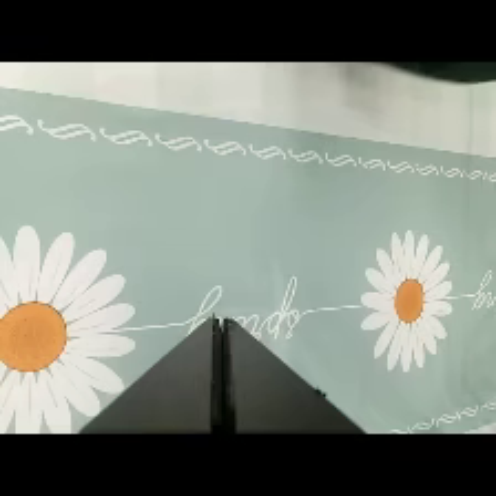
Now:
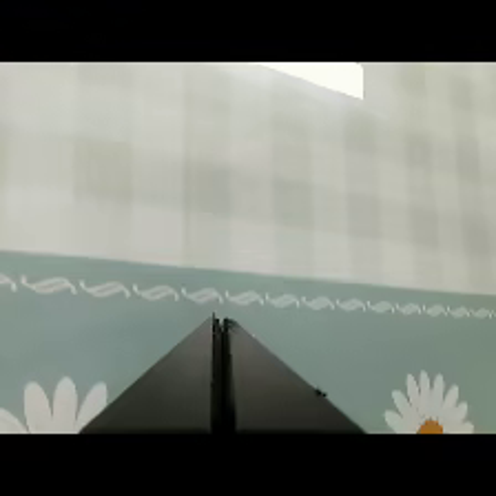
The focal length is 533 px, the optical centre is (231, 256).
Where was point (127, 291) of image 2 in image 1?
[93, 134]
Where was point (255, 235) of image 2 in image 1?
[238, 78]
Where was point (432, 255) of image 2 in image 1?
[429, 109]
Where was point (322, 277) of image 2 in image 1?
[310, 128]
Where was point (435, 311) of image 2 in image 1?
[426, 169]
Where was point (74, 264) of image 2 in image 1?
[31, 102]
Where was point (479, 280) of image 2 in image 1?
[474, 137]
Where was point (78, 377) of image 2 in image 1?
[44, 228]
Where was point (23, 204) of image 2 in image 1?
out of view
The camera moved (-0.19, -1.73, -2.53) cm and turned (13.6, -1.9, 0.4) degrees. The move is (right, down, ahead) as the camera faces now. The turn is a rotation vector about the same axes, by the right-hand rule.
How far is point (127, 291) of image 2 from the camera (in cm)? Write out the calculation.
Same point in image 1: (93, 134)
Lens distortion: small
Corrected for the turn = (93, 134) rotated by (-13.6, 1.9, -0.4) degrees = (115, 264)
Shift in y = 264 - 291 = -27 px
Pixels from centre = 264 - 256 = 8 px
Depth = (focal length * move down - pixels from centre * move ahead) / shift = (533 * (-1.73) - 8 * (-2.53)) / (-27) = (-922.09 - (-20.24)) / (-27) = -901.85 / (-27) = 33.4 cm
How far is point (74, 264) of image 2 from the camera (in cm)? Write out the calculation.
Same point in image 1: (31, 102)
Lens distortion: small
Corrected for the turn = (31, 102) rotated by (-13.6, 1.9, -0.4) degrees = (58, 235)
Shift in y = 235 - 264 = -29 px
Pixels from centre = 235 - 256 = -21 px
Depth = (focal length * move down - pixels from centre * move ahead) / shift = (533 * (-1.73) - (-21) * (-2.53)) / (-29) = (-922.09 - 53.13) / (-29) = -975.22 / (-29) = 33.6 cm
